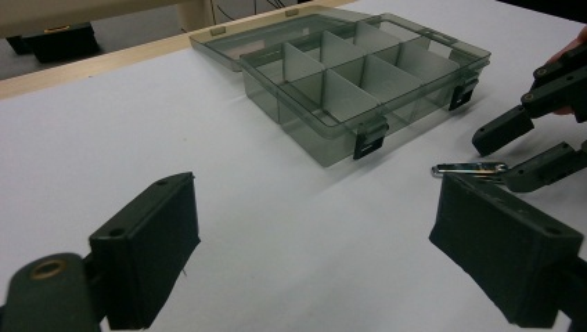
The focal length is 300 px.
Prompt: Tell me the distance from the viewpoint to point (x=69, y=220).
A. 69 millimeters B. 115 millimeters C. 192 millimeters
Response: C

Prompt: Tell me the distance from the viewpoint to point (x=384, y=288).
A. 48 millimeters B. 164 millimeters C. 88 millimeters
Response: B

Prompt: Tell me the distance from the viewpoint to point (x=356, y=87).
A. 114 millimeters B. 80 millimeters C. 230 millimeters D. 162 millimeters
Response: C

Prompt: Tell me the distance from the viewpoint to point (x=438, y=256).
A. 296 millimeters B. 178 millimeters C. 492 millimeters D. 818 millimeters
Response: B

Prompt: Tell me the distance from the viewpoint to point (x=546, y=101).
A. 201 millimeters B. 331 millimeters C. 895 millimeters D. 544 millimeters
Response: A

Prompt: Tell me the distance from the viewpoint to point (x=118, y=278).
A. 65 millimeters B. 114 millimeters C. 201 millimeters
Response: A

